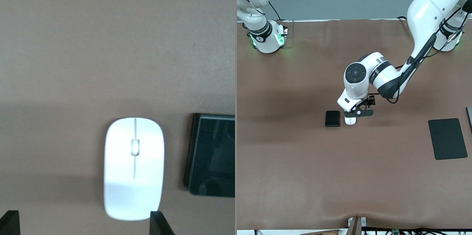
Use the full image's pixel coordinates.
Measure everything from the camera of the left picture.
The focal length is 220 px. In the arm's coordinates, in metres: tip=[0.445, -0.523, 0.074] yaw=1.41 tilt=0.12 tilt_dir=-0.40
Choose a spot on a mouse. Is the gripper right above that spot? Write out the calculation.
Mouse: pixel (133, 168)
Spot straight below the gripper: (91, 182)
Gap right in the picture ≈ 0.044 m
Gap up in the picture ≈ 0.022 m
Picture right, in the arm's axes = (cos(yaw), sin(yaw)) = (cos(1.41), sin(1.41)) = (0.160, 0.987)
Picture up, in the arm's axes = (-sin(yaw), cos(yaw)) = (-0.987, 0.160)
Move = gap right × picture right + gap up × picture up = 0.044 × (0.160, 0.987) + 0.022 × (-0.987, 0.160) = (-0.015, 0.047) m
Target = tip + move = (0.445, -0.523) + (-0.015, 0.047) = (0.430, -0.476) m
Length of the move = √((-0.015)² + 0.047²) = 0.049 m
Lined up (within 0.02 m)? 0.049 ≥ 0.02, so no
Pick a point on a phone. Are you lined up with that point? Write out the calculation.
Phone: pixel (227, 155)
Spot straight below the gripper: (91, 182)
Gap right in the picture ≈ 0.139 m
Gap up in the picture ≈ 0.031 m
Picture right, in the arm's axes = (cos(yaw), sin(yaw)) = (cos(1.41), sin(1.41)) = (0.160, 0.987)
Picture up, in the arm's axes = (-sin(yaw), cos(yaw)) = (-0.987, 0.160)
Move = gap right × picture right + gap up × picture up = 0.139 × (0.160, 0.987) + 0.031 × (-0.987, 0.160) = (-0.008, 0.142) m
Target = tip + move = (0.445, -0.523) + (-0.008, 0.142) = (0.437, -0.381) m
Length of the move = √((-0.008)² + 0.142²) = 0.142 m
Lined up (within 0.02 m)? 0.142 ≥ 0.02, so no
